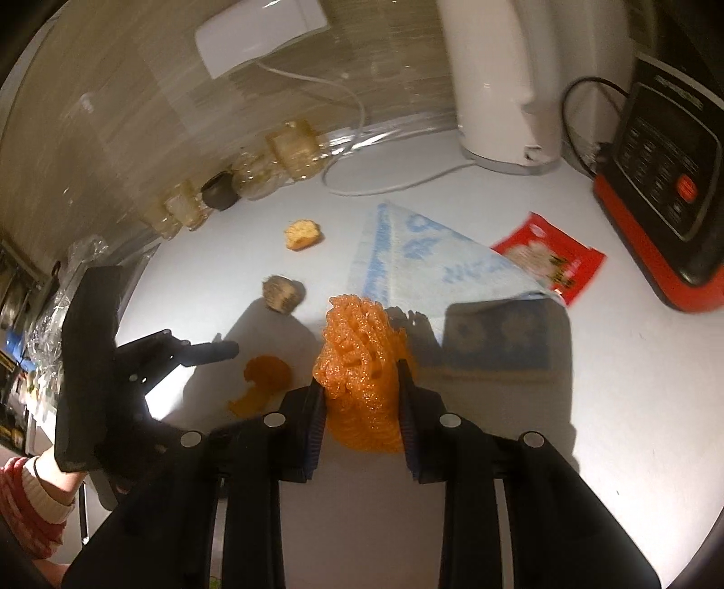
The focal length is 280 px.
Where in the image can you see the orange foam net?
(358, 363)

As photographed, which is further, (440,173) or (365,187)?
(365,187)

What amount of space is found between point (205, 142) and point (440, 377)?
1.732 feet

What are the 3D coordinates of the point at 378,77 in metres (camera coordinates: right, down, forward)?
(0.027, -0.344, 0.333)

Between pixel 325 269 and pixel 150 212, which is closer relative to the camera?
pixel 325 269

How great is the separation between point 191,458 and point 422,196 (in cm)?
31.3

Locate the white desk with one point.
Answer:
[588,431]

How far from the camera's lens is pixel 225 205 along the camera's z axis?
1.471 feet

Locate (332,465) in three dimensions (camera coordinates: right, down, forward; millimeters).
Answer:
(-19, 114, 166)

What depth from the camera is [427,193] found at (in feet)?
0.981

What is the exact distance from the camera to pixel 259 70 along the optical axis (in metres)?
0.307

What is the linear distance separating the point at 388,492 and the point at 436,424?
112mm

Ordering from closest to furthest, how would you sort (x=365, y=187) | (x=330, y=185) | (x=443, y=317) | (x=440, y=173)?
(x=443, y=317), (x=440, y=173), (x=365, y=187), (x=330, y=185)

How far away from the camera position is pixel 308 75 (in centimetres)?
32.4

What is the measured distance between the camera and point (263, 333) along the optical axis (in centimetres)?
25.3

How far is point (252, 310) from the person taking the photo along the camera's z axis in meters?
0.276

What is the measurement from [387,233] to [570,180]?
245mm

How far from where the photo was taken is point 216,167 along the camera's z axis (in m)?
0.443

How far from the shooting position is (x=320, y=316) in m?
0.243
